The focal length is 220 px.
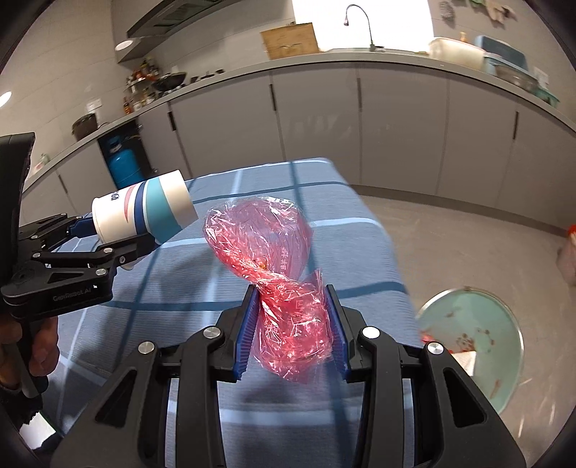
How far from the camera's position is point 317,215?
0.942 feet

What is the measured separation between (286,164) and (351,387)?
0.398 metres

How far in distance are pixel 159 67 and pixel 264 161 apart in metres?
1.798

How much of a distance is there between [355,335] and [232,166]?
1454 millimetres

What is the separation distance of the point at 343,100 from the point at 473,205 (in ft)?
2.930

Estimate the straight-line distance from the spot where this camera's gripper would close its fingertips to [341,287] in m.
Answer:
0.084

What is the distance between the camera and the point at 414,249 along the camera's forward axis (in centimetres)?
85.2

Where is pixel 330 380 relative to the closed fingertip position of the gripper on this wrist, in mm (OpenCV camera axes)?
(29, 67, 6)

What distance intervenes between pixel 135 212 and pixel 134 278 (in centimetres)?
15.4

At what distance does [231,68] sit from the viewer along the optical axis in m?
1.399

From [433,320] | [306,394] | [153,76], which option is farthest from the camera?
[153,76]

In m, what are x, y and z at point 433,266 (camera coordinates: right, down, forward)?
(0.592, 0.121, 0.763)

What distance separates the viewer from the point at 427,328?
0.307 metres

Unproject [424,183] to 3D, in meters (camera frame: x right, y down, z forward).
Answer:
(0.704, -0.274, 0.976)

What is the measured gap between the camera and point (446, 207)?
100.4cm

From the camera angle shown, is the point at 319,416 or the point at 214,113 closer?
the point at 319,416

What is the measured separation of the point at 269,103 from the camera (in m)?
1.012

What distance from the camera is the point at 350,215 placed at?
0.279 metres

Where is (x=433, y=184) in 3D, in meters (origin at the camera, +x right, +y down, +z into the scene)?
(0.752, -0.272, 0.952)

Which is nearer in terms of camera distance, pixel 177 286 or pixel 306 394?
pixel 306 394

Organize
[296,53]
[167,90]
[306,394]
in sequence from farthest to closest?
[167,90], [296,53], [306,394]

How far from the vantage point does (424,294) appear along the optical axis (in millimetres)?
683

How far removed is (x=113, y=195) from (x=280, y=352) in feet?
0.586

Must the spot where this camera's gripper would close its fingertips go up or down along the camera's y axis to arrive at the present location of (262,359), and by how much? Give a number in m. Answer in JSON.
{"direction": "down", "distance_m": 0.031}

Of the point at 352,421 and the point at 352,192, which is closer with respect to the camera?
the point at 352,421

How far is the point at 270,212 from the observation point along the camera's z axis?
5.58 inches

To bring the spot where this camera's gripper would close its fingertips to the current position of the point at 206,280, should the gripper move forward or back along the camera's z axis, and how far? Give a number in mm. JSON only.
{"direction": "forward", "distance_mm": 101}
